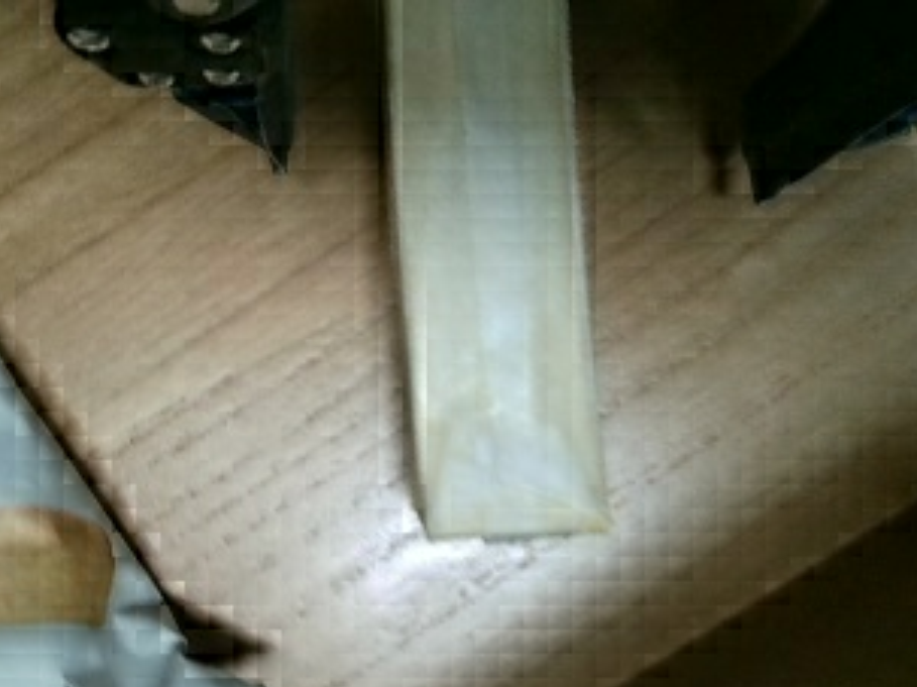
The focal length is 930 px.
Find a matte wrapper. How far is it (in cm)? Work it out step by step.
Pixel: (494, 273)
Opposite edges: (397, 273), (584, 259)
Apparent size = √((584 − 397)² + (273 − 259)²) = 188 px
True size ≈ 3.1 cm
Distance from the camera = focal length × true size / apparent size = 930 × 3.1 / 188 = 15.3 cm
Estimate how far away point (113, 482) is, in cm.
19.0
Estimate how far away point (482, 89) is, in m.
0.15
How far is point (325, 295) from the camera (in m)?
0.19
